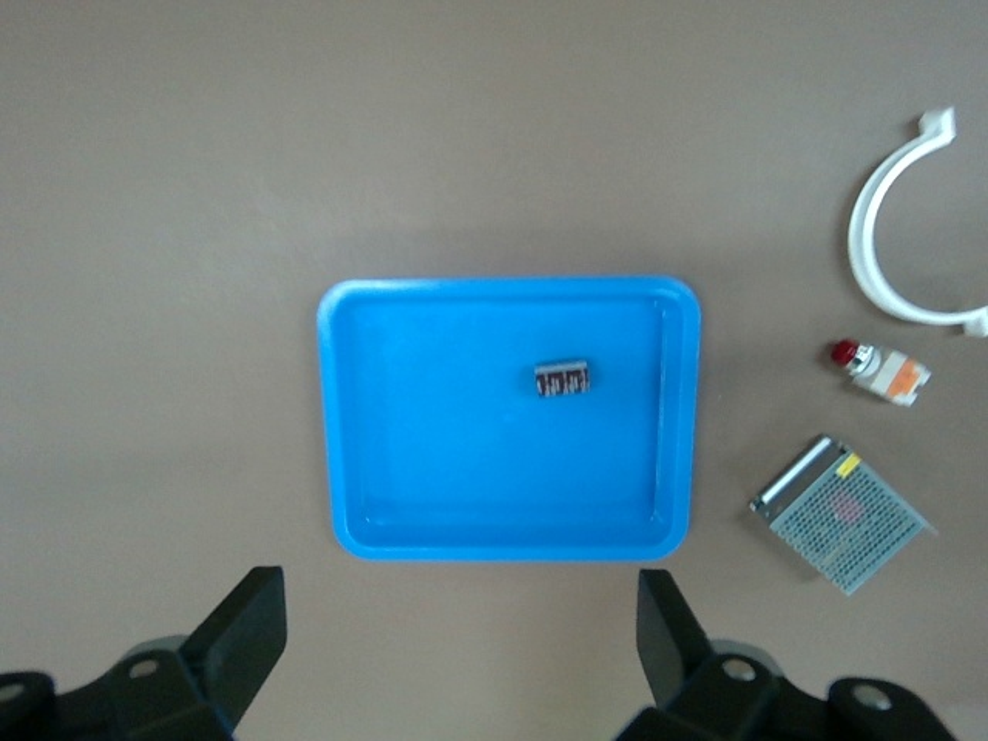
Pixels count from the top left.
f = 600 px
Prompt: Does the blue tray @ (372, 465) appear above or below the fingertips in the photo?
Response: above

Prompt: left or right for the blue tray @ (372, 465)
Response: left

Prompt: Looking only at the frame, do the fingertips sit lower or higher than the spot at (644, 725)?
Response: higher

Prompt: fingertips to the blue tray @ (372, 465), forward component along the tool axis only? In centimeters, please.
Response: ~40.8 cm

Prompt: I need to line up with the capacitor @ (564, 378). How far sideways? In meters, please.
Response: right 0.068 m

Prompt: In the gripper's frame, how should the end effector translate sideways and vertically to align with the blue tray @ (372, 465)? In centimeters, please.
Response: left 11.2 cm and down 5.9 cm

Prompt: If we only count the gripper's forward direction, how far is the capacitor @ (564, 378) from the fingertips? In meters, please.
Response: ~0.375 m

